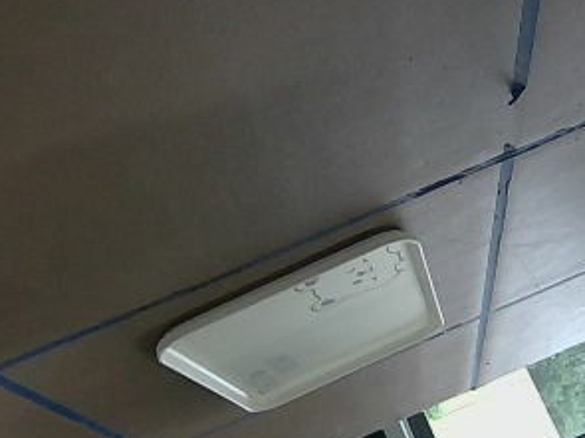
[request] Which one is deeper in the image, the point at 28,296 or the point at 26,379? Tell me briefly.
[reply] Farther: the point at 26,379
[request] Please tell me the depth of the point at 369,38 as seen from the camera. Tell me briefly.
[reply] It's 0.466 m away.
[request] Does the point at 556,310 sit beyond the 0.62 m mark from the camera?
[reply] yes
